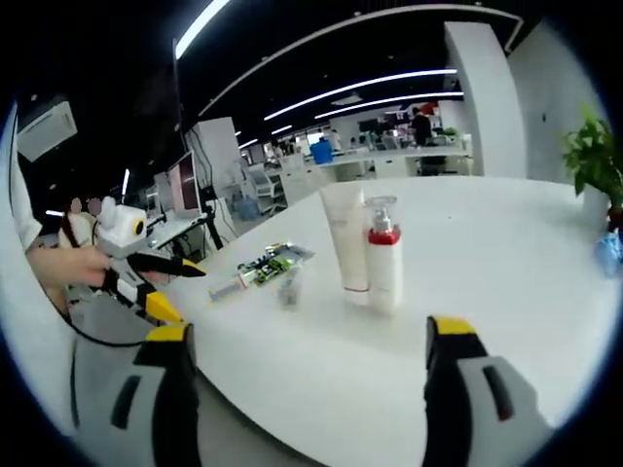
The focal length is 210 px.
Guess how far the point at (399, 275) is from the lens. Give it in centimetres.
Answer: ~24 centimeters
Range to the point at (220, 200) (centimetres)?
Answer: ~211 centimeters
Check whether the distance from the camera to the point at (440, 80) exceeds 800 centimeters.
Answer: nope
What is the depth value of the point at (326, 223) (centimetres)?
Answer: ~67 centimeters
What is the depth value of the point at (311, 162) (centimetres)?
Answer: ~324 centimeters
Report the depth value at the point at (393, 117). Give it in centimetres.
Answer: ~400 centimeters
